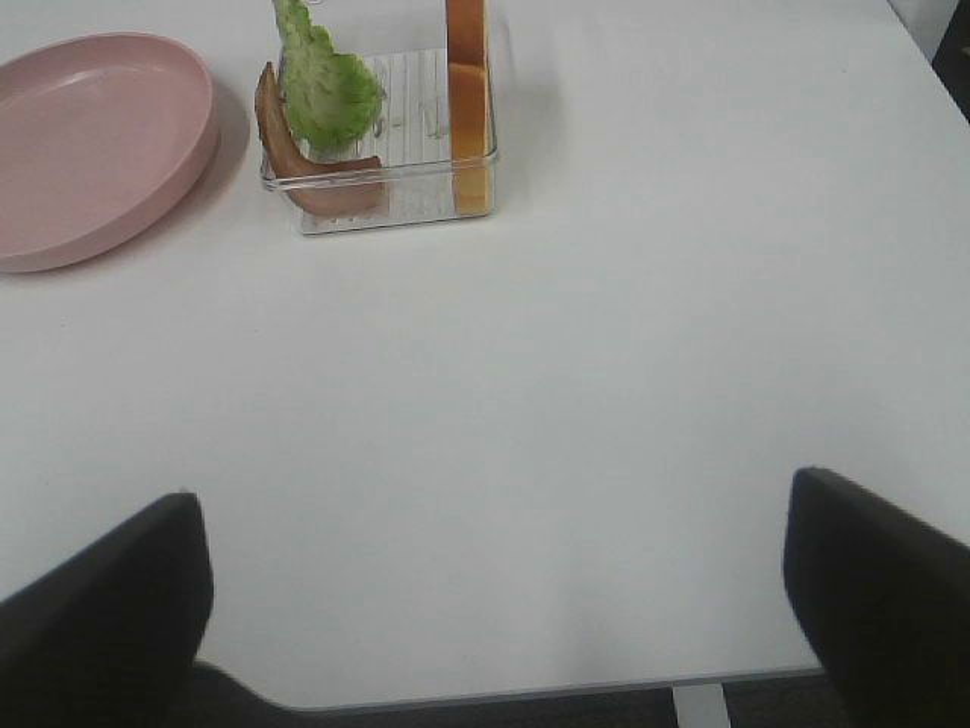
Question: If I want the fingers aimed exactly at the lettuce at 328,91, how do I shift them without going forward (centimetres)?
Answer: Left: 9.0 cm / up: 4.5 cm

Question: Tell me whether the jaws would still fall short of the lettuce at 328,91 once pushed 20 cm along their axis.
Answer: Yes

